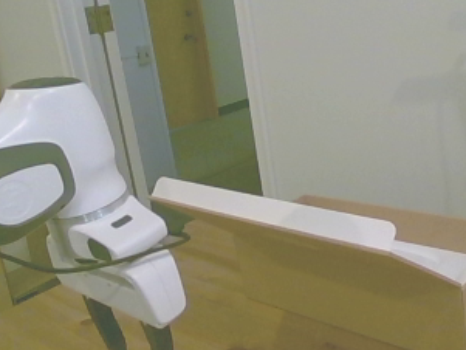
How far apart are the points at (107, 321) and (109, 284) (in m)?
0.098
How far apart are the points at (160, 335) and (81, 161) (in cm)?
20.9
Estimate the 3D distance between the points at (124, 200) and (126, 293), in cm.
9.5
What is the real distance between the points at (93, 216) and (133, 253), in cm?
5.8
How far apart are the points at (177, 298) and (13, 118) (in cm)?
23.3
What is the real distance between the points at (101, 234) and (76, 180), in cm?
5.9
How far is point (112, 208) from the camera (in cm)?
61.5
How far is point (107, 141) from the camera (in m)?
0.611
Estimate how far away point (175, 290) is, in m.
0.615
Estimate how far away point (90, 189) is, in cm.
60.1
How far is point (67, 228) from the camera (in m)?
0.605
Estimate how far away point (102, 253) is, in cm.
59.3
